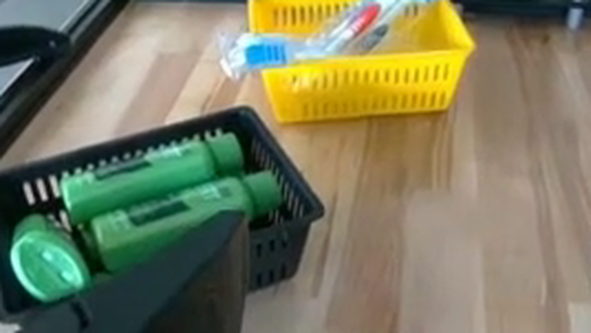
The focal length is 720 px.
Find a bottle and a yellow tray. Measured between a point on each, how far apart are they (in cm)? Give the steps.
Bottle: at (135, 181), depth ≈ 37.9 cm
Yellow tray: at (347, 87), depth ≈ 49.5 cm
Difference across the image ≈ 12.4 cm
Depth difference = 49.5 - 37.9 = 11.6 cm
Straight-line distance = √(difference across the image² + depth difference²) = √(12.4² + 11.6²) = 17.0 cm
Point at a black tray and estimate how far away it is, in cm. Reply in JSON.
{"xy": [18, 192], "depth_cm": 38.5}
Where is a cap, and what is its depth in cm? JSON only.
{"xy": [47, 263], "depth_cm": 31.4}
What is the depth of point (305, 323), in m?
0.370
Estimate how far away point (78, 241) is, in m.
0.378
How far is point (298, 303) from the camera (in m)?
0.381
